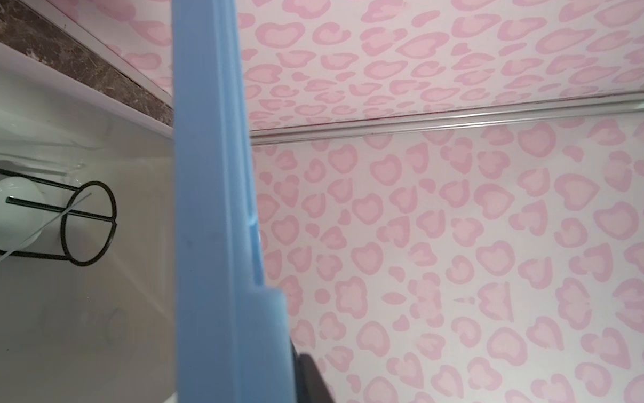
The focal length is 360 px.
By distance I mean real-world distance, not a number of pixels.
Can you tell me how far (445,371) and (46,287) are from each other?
0.799 metres

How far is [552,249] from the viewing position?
870 millimetres

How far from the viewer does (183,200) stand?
0.062m

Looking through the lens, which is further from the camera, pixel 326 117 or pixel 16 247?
pixel 326 117

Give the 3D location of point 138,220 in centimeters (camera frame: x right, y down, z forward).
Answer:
(-21.9, 2.2, 39.9)

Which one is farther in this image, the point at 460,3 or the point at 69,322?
the point at 460,3

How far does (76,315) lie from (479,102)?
0.838 metres

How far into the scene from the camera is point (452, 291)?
88.2 cm

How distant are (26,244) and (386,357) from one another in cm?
76.9

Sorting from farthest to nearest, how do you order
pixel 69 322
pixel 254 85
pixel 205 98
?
pixel 254 85, pixel 69 322, pixel 205 98

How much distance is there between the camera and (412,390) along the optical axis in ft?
2.869

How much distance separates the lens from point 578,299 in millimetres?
861

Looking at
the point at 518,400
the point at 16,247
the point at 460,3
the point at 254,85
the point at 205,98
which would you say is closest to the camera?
the point at 205,98

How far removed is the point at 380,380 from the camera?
2.893 feet

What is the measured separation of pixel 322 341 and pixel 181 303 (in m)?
0.890

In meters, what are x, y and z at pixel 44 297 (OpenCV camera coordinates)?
(-0.306, 0.101, 0.355)

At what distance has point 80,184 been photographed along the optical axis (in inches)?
15.39

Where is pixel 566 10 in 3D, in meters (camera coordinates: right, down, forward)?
(0.333, -0.251, 0.555)

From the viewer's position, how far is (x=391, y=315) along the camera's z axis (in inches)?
35.05

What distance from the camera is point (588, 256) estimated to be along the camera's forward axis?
0.864 metres

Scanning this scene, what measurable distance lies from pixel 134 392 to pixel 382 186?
704mm

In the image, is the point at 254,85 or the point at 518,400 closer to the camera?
the point at 254,85

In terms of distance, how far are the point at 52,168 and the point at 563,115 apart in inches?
37.87
